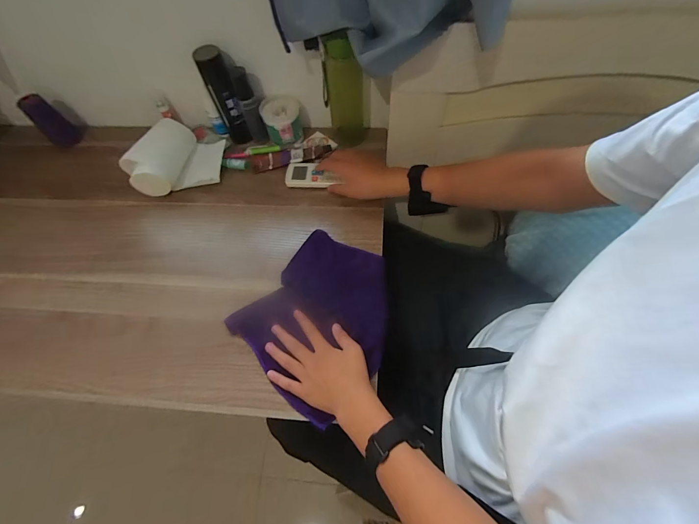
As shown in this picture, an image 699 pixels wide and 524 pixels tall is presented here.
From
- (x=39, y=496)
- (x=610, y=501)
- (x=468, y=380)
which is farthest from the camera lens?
(x=39, y=496)

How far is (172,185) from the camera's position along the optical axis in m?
0.65

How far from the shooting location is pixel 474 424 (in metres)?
0.36

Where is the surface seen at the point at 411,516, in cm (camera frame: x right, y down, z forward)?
(5.7, 23.5, 29.1)

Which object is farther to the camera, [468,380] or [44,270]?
[44,270]

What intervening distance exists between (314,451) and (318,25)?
2.310 ft

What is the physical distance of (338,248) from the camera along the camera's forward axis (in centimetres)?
56.9

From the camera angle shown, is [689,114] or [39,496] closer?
[689,114]

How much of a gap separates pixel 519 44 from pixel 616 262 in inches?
16.54

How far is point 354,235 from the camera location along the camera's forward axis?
583 mm

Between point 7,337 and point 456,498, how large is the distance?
0.72 meters

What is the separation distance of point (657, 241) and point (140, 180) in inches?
29.44

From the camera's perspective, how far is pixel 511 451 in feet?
0.97

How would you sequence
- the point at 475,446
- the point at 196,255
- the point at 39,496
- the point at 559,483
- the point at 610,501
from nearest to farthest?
1. the point at 610,501
2. the point at 559,483
3. the point at 475,446
4. the point at 196,255
5. the point at 39,496

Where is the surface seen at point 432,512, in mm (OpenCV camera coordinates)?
(76, 228, 288)

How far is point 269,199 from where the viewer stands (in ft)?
2.10

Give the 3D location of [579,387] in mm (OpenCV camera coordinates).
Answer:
(184, 101, 252)

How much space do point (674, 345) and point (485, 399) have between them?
0.20 meters

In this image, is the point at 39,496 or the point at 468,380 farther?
the point at 39,496

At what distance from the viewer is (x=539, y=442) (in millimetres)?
269

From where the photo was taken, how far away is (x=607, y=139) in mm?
327

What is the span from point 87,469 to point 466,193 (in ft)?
5.90

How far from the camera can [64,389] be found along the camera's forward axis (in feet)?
1.60
